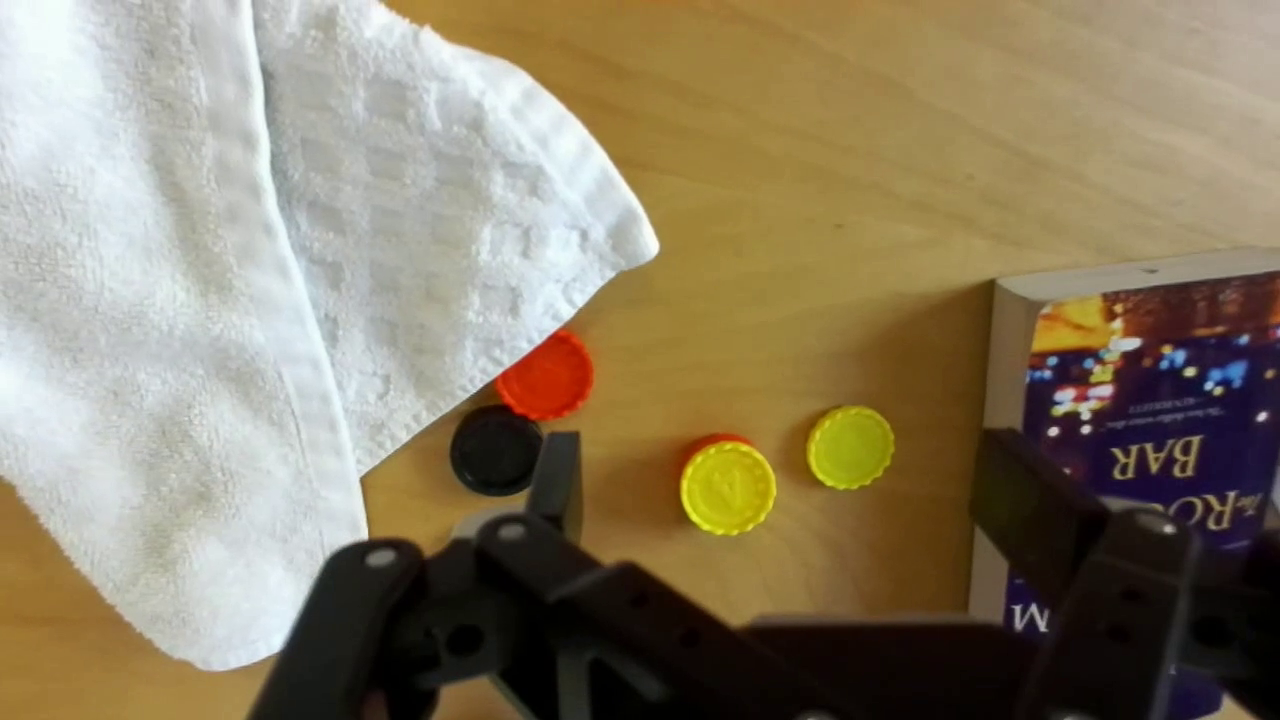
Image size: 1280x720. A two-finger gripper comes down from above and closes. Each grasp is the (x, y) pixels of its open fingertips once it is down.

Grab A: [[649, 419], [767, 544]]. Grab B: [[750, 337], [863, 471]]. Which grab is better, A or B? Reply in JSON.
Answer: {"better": "A", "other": "misses"}

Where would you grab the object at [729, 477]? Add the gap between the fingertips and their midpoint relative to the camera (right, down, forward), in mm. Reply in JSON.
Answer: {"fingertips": [[651, 503], [790, 443]], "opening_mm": 53, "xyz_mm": [26, 38, 257]}

